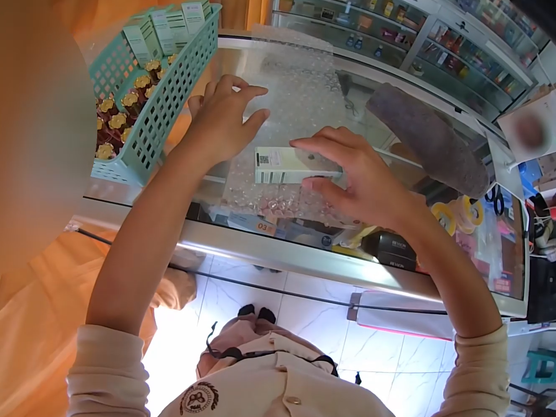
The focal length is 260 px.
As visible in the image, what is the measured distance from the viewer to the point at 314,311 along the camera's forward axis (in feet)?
4.054

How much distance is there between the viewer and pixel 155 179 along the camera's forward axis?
0.234m

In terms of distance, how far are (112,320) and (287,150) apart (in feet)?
0.841

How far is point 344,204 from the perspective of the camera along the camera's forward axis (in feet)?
0.827

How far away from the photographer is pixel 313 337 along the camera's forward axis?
1.181 m

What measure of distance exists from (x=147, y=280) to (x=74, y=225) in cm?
16.3

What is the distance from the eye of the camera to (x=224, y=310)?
116.0cm

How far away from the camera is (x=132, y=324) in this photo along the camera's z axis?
0.711 ft

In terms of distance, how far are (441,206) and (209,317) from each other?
43.03 inches

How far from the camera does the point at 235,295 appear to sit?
3.951 feet

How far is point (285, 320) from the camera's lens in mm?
1197

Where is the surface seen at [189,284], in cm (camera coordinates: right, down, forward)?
(-41.3, 35.3, 112.0)

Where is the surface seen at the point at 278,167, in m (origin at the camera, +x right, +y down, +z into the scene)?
(0.001, -0.042, 0.266)

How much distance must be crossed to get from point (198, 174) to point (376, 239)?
0.340 meters

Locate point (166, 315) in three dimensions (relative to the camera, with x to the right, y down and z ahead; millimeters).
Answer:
(-497, 472, 1005)

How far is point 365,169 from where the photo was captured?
0.231 metres
